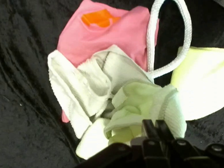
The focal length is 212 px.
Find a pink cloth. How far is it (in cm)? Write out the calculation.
Pixel: (109, 37)
Endpoints: (61, 32), (146, 37)
Size in the image = sqrt((146 - 61)**2 + (37 - 32)**2) = 85 px
Real size ~ 14.3 cm
Distance from the camera = focal length * real size / size in the image = 212 * 14.3 / 85 = 35.7 cm
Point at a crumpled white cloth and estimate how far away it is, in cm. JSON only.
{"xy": [80, 84], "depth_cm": 36.9}
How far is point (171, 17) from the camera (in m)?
0.414
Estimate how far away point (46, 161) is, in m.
0.475
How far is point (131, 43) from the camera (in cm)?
35.6
